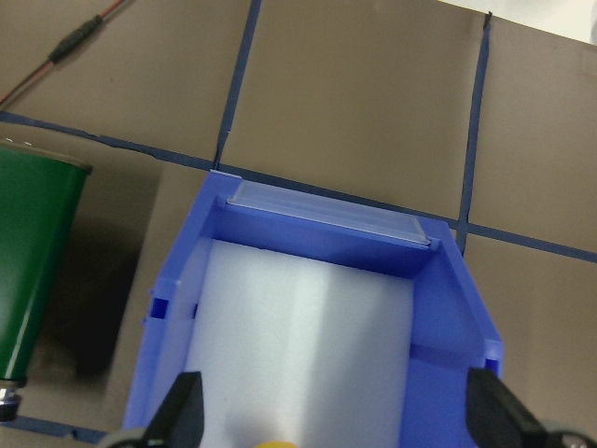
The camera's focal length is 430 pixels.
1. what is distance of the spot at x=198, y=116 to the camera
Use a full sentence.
The z-distance from the camera to the spot at x=198, y=116 is 16.0 inches.
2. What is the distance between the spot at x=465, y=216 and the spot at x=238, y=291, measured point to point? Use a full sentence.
Measured point to point, the spot at x=465, y=216 and the spot at x=238, y=291 are 9.0 inches apart.
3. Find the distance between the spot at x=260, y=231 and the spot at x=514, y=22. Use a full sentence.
In the real scene, the spot at x=260, y=231 and the spot at x=514, y=22 are separated by 14.6 inches, point to point.
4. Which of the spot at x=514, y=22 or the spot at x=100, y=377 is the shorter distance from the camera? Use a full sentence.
For the spot at x=514, y=22 versus the spot at x=100, y=377, closer to the camera is the spot at x=100, y=377.
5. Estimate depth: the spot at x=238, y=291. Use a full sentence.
The spot at x=238, y=291 appears at a camera distance of 13.6 inches.
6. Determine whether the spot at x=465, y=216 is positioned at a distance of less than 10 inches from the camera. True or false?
False.
